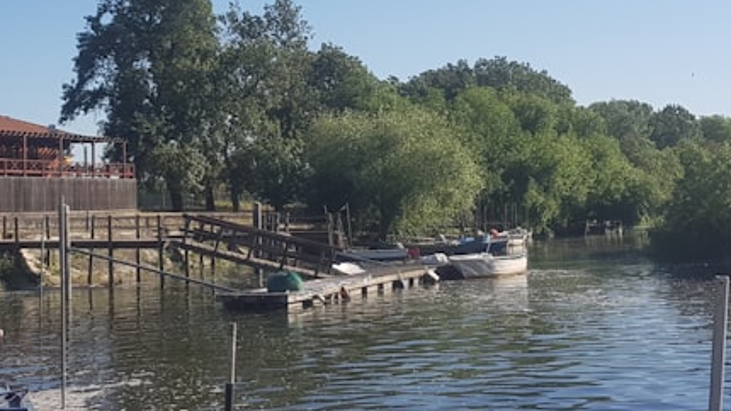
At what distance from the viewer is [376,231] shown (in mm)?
66062

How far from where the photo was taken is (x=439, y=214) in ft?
218

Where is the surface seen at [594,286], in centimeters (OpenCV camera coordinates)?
(925, 326, 4703)

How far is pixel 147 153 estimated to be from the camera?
67703mm

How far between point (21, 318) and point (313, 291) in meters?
10.6

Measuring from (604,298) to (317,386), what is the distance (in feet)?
69.0

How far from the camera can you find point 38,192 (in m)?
54.5

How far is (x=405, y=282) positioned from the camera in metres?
49.2

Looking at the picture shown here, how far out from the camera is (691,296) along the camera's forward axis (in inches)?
1647

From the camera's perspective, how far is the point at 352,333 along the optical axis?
31884 millimetres

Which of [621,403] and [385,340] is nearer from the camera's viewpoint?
[621,403]

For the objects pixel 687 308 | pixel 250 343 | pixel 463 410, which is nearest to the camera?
pixel 463 410

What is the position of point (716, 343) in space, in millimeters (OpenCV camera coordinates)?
(2041, 804, 6841)

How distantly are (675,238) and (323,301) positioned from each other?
29691 millimetres

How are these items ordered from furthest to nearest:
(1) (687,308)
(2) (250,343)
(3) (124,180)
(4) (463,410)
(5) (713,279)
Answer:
(3) (124,180) → (5) (713,279) → (1) (687,308) → (2) (250,343) → (4) (463,410)

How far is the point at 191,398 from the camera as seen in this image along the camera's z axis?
70.5 feet

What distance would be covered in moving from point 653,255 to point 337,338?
40670 millimetres

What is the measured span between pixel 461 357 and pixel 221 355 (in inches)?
226

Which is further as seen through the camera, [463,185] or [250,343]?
[463,185]

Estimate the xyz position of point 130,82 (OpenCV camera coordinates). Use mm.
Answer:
(-15111, -7890, 69963)

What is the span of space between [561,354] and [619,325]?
246 inches

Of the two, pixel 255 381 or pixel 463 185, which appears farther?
pixel 463 185

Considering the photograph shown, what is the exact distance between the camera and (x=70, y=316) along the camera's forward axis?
35.7m
